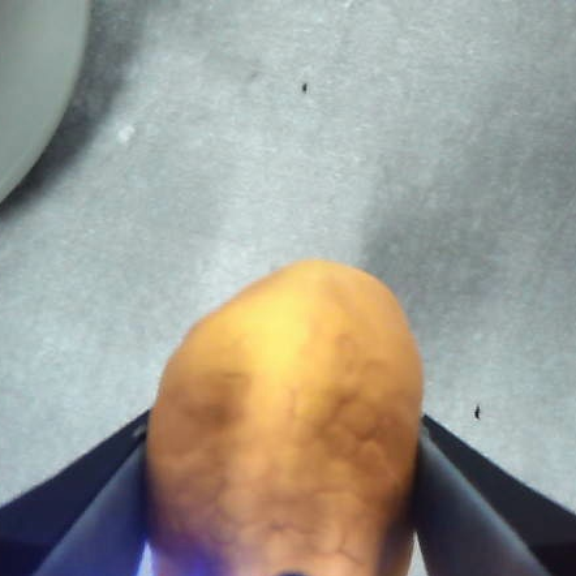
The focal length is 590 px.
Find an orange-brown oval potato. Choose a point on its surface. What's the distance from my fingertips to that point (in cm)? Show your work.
Where the fingertips would meet: pixel (282, 424), depth ≈ 13.4 cm
Orange-brown oval potato: pixel (282, 430), depth ≈ 9.1 cm
Ahead = object depth − fingertip depth = 9.1 − 13.4 = -4.3 cm
Right of the fingertips ≈ 0.0 cm
Down from the fingertips ≈ -0.7 cm
Total distance = √(ahead² + right² + down²) = √((-4.3)² + 0.0² + (-0.7)²) = 4.4 cm
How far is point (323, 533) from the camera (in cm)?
8.7
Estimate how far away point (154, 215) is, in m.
0.277
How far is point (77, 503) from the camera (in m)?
0.088
